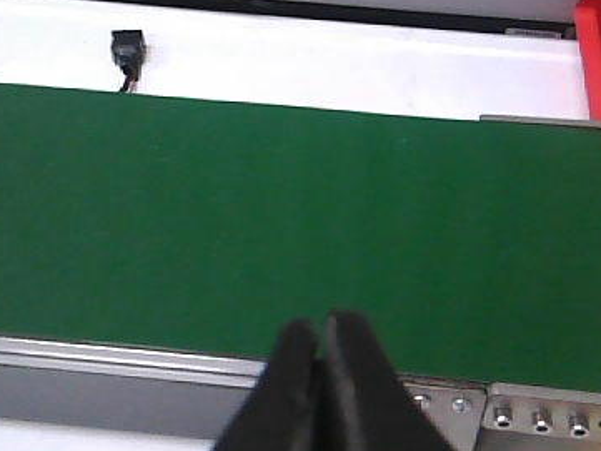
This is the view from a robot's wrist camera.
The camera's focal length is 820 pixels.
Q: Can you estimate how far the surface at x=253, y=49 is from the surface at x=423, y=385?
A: approx. 31 centimetres
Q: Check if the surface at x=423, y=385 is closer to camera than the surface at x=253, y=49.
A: yes
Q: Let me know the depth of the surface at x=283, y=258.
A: approx. 36 centimetres
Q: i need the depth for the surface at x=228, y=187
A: approx. 38 centimetres
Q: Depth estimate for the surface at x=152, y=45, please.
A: approx. 57 centimetres
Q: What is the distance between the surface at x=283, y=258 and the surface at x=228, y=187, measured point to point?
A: approx. 5 centimetres
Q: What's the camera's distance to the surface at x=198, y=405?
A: approx. 36 centimetres
